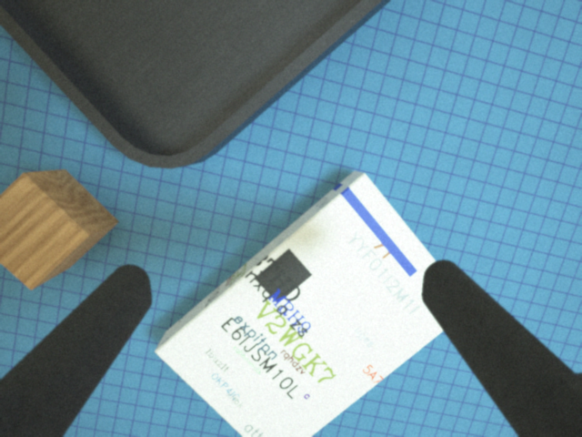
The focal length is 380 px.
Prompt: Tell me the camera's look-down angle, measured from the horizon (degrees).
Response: 80°.

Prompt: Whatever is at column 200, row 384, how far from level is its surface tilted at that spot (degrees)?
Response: 0°.

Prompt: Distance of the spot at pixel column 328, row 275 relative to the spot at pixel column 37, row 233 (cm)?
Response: 11.5 centimeters.

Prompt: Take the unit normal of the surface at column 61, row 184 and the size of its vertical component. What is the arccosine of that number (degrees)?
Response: 90°.

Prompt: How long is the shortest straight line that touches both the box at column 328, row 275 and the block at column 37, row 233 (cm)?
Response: 5.3 centimeters.

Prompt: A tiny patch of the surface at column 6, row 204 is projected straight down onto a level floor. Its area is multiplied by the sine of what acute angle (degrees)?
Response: 90°.

